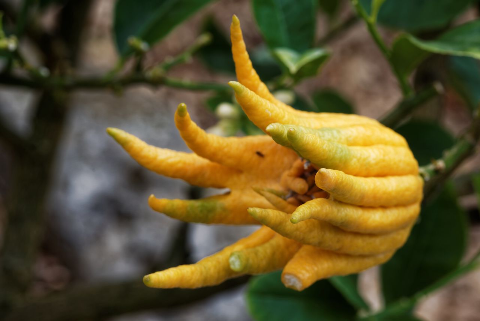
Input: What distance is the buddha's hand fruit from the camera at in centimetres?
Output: Around 34 centimeters.
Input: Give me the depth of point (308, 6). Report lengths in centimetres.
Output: The camera is 49 centimeters from point (308, 6).
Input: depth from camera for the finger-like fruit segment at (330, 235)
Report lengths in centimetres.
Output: Close to 32 centimeters.
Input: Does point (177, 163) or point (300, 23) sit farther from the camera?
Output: Point (300, 23) is the farther one.
